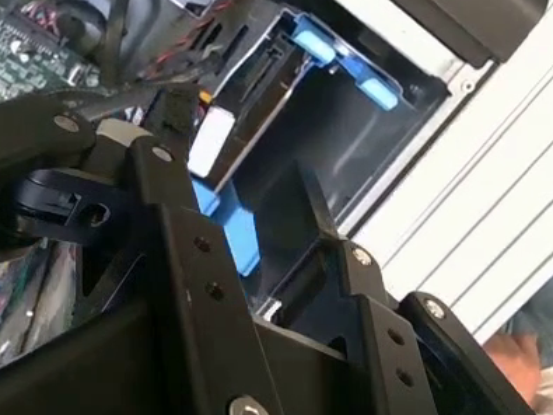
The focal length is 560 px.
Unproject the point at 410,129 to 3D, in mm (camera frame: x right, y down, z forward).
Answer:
(52, -31, 222)

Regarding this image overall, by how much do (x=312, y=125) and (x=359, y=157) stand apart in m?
0.05

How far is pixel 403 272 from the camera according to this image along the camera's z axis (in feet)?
1.51

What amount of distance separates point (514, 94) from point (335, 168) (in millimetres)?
217

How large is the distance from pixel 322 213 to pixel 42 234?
0.217ft

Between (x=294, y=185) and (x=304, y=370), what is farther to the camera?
(x=294, y=185)

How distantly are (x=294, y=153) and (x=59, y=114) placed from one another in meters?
0.19

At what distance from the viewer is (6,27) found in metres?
0.29

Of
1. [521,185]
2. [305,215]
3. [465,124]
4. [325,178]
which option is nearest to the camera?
[305,215]

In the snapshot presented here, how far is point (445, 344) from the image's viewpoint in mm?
112

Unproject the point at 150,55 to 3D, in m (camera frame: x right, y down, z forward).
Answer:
(-0.077, -0.093, 0.330)

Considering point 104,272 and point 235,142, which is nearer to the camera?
point 104,272

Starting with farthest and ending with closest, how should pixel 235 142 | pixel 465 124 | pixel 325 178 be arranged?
pixel 465 124 > pixel 325 178 > pixel 235 142

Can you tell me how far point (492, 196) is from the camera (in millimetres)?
446

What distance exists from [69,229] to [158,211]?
0.02m

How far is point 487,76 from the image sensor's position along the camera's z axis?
20.8cm

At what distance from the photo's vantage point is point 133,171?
10.8 cm

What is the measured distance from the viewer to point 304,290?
12.3 cm

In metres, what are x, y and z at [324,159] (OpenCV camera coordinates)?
(0.022, -0.023, 0.268)

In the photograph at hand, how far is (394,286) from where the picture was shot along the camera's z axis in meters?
0.47

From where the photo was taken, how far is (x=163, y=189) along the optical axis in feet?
0.34
